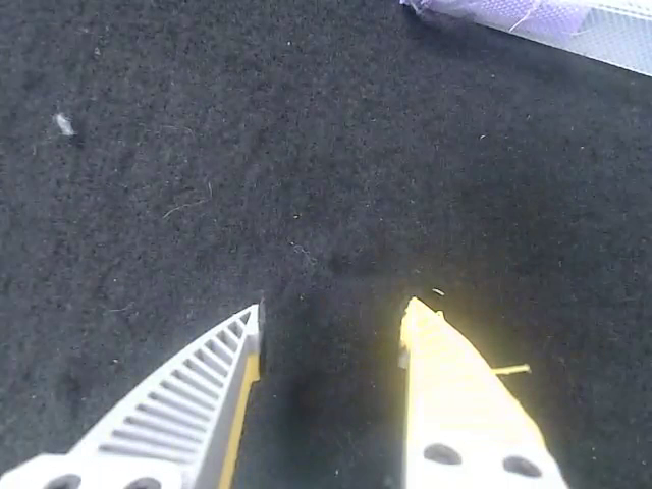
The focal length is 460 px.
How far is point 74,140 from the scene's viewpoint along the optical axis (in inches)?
6.64

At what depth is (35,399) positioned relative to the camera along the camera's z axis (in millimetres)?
146

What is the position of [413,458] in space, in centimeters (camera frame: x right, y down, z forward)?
(1.6, 3.6, 7.6)

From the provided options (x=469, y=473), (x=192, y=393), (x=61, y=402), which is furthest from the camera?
(x=61, y=402)

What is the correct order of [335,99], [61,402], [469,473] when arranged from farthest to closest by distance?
[335,99] > [61,402] > [469,473]

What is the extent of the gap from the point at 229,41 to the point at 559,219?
0.141m

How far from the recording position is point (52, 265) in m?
0.158

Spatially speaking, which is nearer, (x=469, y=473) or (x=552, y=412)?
(x=469, y=473)

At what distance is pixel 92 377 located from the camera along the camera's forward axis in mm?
149

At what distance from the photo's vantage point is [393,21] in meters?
0.187

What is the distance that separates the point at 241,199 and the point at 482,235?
8.7cm

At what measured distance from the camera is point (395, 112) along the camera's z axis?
17.7cm

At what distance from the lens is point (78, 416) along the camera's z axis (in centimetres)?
14.6

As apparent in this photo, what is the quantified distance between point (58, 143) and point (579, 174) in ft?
0.630

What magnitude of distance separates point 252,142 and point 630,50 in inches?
6.09

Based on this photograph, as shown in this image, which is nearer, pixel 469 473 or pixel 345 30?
pixel 469 473

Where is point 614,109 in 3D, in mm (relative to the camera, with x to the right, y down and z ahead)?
(118, -50, 182)

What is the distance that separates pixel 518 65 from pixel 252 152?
0.111m

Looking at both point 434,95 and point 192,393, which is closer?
point 192,393

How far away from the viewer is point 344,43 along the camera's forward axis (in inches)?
7.22

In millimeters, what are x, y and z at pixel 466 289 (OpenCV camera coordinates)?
(53, 18, 162)

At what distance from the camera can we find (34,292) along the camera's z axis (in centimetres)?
15.5

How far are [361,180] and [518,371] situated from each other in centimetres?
8.4
